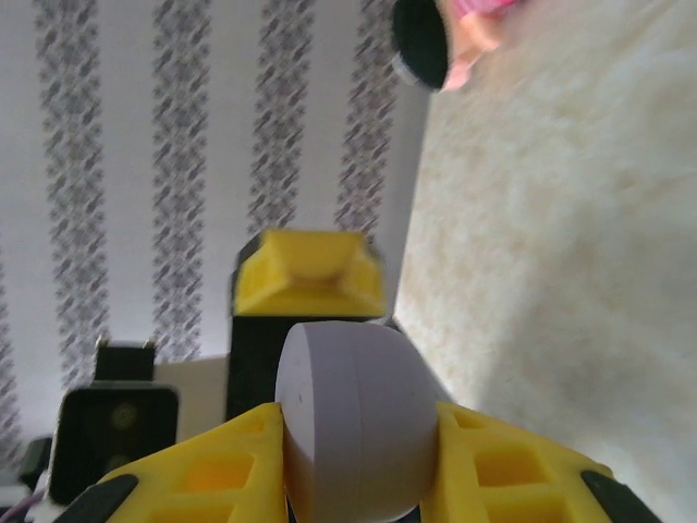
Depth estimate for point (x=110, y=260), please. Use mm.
approximately 625 millimetres
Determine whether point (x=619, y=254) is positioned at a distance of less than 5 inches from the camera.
no
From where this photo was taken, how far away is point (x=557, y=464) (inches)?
approximately 2.6 inches
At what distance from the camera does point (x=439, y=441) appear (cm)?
approximately 7.6 centimetres
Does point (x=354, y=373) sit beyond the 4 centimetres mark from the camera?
yes
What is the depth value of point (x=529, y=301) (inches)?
approximately 14.2 inches
